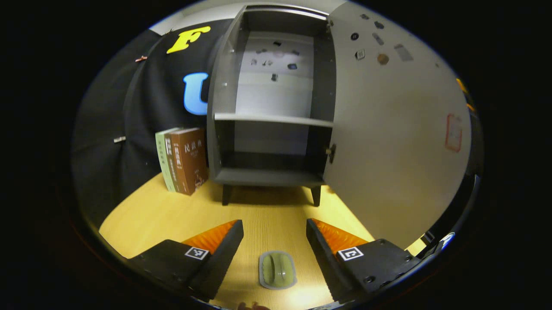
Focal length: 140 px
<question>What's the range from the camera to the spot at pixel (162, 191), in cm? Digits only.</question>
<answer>42.3</answer>
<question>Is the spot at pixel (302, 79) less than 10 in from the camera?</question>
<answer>No</answer>
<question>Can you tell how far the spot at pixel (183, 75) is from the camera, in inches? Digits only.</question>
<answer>21.9</answer>
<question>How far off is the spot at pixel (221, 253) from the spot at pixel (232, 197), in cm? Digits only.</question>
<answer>42.9</answer>
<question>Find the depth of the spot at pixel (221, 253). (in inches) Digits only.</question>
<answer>2.8</answer>
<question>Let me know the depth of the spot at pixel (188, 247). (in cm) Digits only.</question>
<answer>6.5</answer>
